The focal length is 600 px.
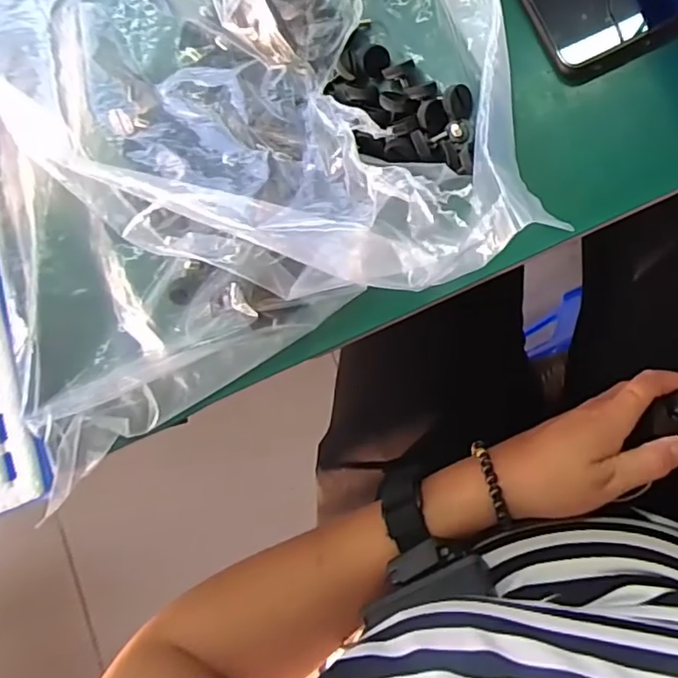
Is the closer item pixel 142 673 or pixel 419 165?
pixel 419 165

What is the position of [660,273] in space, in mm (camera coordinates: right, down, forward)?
(270, -54, 460)

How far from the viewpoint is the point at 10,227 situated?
356 mm

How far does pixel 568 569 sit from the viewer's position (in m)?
0.355

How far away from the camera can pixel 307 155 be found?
24.7cm

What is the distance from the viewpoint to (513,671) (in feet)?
0.786

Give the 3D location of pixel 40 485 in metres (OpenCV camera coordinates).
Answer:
(-0.142, 0.067, 0.358)

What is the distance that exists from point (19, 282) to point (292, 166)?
0.179 m

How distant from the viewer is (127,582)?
5.193ft

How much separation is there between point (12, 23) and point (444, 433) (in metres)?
0.363

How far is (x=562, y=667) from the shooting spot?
0.239 metres

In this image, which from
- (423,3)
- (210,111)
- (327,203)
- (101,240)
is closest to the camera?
(327,203)

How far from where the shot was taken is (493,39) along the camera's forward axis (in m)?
0.247

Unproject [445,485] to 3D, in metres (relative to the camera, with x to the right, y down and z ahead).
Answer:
(0.069, 0.086, 0.381)

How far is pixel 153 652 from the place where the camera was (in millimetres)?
389

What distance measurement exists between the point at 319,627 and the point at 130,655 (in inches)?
3.93

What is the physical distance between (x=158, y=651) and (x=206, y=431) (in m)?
1.210

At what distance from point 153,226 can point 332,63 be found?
4.50 inches

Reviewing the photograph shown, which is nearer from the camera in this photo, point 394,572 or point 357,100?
point 357,100

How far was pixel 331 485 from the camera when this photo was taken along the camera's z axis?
0.513 meters

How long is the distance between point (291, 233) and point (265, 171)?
38 millimetres

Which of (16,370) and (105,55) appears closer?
(105,55)

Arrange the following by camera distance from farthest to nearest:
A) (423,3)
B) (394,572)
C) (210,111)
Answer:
1. (394,572)
2. (423,3)
3. (210,111)
